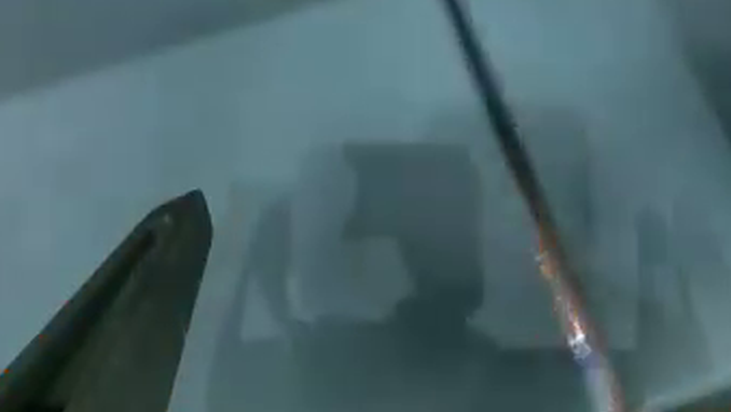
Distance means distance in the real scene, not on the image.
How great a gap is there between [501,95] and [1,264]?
0.140m

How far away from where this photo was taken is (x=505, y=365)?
167mm

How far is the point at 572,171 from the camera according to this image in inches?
7.20

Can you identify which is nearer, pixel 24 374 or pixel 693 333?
pixel 24 374

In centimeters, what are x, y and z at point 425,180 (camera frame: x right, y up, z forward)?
(1.7, 0.6, 18.8)

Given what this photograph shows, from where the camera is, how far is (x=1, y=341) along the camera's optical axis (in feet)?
0.608

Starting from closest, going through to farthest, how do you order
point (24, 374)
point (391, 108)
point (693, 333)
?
point (24, 374) < point (693, 333) < point (391, 108)

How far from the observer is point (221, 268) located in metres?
0.185

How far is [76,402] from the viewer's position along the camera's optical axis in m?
0.086

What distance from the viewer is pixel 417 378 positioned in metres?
0.168

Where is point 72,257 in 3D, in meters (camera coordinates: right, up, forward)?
(-0.075, -0.014, 0.192)

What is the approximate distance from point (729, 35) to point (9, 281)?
8.05 inches

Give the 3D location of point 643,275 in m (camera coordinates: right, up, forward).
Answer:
(0.070, -0.017, 0.169)

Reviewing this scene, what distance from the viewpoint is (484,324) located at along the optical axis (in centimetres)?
17.1

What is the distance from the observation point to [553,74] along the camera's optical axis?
0.638 ft

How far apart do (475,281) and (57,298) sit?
0.107 metres

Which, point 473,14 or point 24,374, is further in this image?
point 473,14

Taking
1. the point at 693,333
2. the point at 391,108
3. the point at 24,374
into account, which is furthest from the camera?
the point at 391,108

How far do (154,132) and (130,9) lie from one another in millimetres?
43

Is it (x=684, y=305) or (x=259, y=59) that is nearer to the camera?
(x=684, y=305)

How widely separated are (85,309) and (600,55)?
0.152 metres

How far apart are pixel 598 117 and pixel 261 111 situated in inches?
3.62

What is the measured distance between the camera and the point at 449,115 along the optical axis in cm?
19.4
